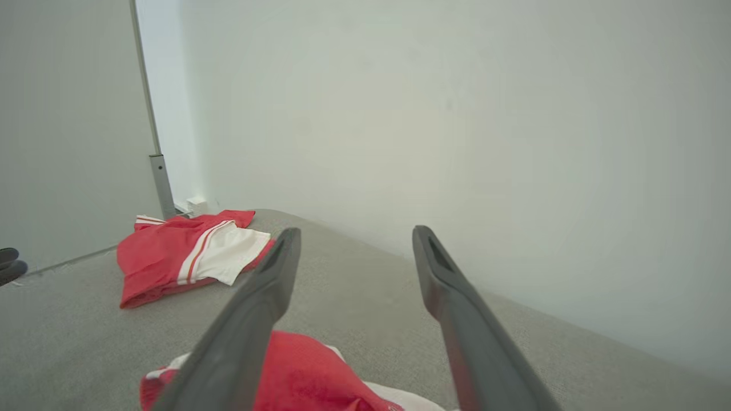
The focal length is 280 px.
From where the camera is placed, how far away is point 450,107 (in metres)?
0.488

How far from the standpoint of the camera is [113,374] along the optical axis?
0.249 meters

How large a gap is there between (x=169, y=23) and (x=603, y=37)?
3.913 ft

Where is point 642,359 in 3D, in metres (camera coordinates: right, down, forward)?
(0.284, 0.138, 0.275)

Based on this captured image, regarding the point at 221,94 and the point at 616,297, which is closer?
the point at 616,297

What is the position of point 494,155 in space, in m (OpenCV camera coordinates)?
(0.214, -0.120, 0.469)

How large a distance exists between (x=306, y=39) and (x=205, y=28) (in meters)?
0.445

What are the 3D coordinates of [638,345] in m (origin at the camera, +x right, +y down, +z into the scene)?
(0.426, 0.187, 0.420)

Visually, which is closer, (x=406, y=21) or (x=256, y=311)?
(x=256, y=311)

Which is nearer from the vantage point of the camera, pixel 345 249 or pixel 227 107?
pixel 345 249

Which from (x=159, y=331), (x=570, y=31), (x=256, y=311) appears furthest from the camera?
(x=570, y=31)

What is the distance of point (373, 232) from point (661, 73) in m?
0.527

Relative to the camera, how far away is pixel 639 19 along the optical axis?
1.076 feet

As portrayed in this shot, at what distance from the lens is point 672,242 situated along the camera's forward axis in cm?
36.7

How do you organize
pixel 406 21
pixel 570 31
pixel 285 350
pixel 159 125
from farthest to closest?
pixel 159 125 → pixel 406 21 → pixel 570 31 → pixel 285 350

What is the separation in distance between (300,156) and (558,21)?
0.575m

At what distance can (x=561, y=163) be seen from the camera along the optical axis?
41.9 cm

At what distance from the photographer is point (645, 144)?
35.8 cm

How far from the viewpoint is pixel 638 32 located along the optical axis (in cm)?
33.2

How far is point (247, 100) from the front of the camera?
2.619ft

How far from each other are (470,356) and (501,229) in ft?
1.588

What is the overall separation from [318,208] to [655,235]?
2.143 ft

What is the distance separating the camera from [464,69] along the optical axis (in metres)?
0.462
